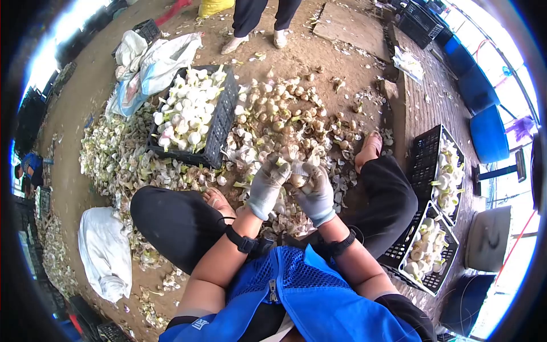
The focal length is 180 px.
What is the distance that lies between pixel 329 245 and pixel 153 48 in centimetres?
148.7

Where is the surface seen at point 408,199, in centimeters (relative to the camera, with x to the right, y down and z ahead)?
(36.3, 7.8, 38.5)

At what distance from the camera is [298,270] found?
274 millimetres

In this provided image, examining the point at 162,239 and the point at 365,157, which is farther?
the point at 365,157

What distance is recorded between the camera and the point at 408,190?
1.338 ft

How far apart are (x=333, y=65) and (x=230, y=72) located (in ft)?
2.414

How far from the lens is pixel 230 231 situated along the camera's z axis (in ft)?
1.139

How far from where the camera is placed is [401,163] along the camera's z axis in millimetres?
752

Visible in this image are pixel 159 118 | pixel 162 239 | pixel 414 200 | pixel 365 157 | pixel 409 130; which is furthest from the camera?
pixel 409 130

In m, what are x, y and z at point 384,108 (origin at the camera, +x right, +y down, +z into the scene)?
(0.700, -0.418, 0.944)

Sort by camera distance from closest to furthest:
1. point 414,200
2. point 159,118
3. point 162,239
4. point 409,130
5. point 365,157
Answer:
point 162,239 < point 414,200 < point 159,118 < point 365,157 < point 409,130

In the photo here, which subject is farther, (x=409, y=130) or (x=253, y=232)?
(x=409, y=130)

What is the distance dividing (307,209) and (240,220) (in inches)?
5.64

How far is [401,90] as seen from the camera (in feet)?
2.916

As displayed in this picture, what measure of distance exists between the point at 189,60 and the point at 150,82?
301 mm

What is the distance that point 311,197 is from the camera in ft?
1.213

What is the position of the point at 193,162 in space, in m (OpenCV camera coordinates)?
(-0.381, -0.043, 0.720)

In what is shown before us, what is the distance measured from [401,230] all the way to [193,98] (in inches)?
32.97

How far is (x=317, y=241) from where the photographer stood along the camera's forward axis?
401 millimetres

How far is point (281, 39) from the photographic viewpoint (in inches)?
37.17

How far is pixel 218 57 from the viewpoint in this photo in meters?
0.937

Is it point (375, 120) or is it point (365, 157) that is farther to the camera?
point (375, 120)

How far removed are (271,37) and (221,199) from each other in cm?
113.2
